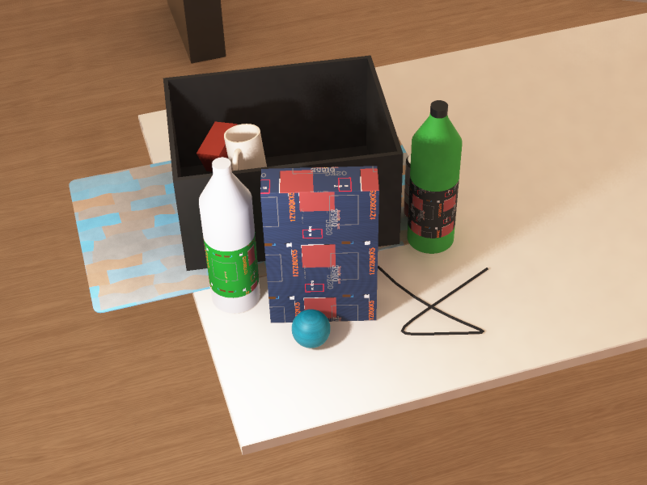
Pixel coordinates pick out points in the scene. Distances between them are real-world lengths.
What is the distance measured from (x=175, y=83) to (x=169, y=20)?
210.5cm

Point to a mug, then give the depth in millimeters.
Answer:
(244, 147), 1984 millimeters

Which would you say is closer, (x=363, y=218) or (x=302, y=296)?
(x=363, y=218)

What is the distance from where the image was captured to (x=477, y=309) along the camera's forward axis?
1.972 metres

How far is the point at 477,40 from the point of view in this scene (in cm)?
400.1

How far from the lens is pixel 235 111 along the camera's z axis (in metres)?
2.178

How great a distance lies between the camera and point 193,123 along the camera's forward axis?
2.182m

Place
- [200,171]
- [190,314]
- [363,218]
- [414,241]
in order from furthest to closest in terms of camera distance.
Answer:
[190,314] > [200,171] > [414,241] > [363,218]

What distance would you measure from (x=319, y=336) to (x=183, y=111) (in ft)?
1.857

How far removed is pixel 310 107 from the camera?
2201 millimetres

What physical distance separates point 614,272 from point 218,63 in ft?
7.257

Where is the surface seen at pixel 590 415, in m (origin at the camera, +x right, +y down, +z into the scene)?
(0.676, 0.436, 2.814)

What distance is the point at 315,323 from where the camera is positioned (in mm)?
1872

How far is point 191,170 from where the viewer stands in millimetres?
2248

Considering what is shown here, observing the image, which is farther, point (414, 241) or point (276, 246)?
point (414, 241)

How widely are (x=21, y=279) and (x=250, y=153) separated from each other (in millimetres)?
1431

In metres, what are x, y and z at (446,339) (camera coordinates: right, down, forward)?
(0.212, 0.167, 1.924)

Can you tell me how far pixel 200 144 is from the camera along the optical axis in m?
2.221
